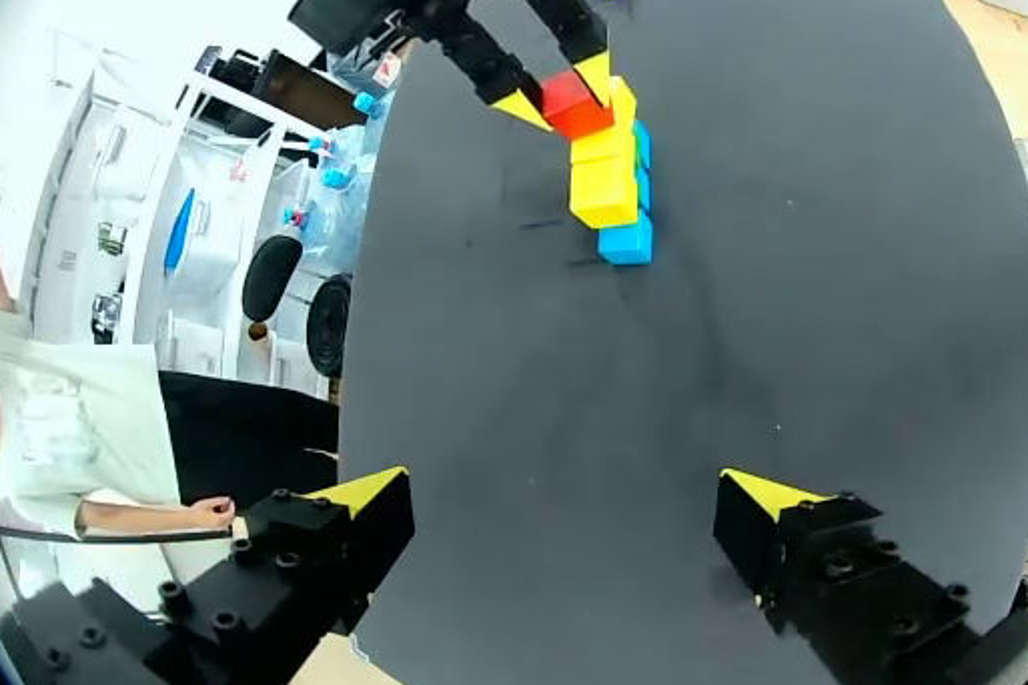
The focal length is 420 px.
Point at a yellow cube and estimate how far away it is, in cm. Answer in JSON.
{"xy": [602, 197], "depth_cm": 22.4}
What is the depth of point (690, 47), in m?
0.305
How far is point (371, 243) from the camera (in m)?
0.454
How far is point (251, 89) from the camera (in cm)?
124.4
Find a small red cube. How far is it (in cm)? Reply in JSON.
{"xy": [570, 107], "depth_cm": 20.9}
